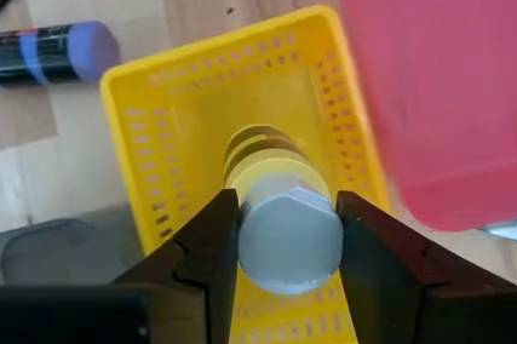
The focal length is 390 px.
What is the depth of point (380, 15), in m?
0.221
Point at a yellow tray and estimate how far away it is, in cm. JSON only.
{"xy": [268, 75], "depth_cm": 22.8}
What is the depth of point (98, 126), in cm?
24.7
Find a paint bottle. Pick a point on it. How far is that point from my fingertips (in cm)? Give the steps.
Where the fingertips would meet: at (289, 206), depth ~ 10.9 cm
Paint bottle: at (50, 55), depth ~ 21.5 cm
Forward = object depth - fingertip depth = 21.5 - 10.9 = 10.6 cm
Right of the fingertips ~ -12.1 cm
Down from the fingertips ~ -6.5 cm
Total distance = sqrt(forward**2 + right**2 + down**2) = sqrt(10.6**2 + (-12.1)**2 + (-6.5)**2) = 17.3 cm
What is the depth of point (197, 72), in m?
0.201
